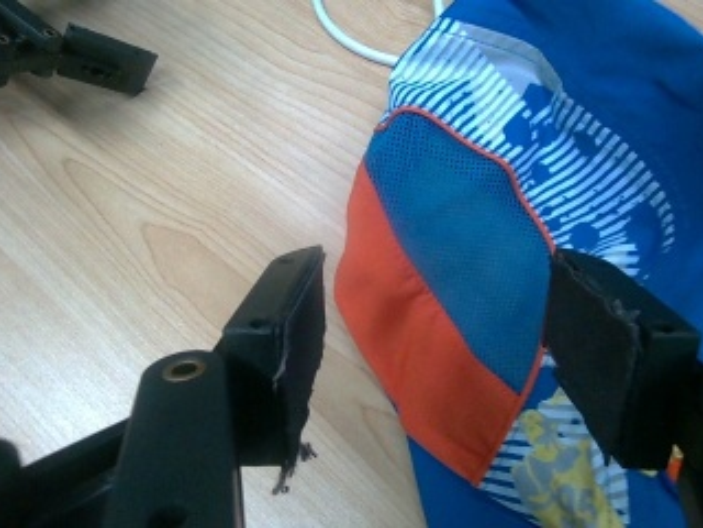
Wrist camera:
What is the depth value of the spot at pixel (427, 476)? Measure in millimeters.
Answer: It's 159 millimeters away.
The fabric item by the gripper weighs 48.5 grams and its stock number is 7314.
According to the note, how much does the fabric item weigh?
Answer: 48.5 grams
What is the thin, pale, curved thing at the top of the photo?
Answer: It looks like a white cord or cable.
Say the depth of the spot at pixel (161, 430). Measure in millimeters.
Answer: It's roughly 59 millimeters from the lens.
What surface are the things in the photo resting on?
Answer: They are on a light tabletop or similar flat surface with a wood-grain look.
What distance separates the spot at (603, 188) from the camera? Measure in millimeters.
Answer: I'd say 162 millimeters.
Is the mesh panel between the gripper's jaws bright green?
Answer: No, the mesh is blue.
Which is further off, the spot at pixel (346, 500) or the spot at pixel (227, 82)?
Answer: Looks like the spot at pixel (227, 82).
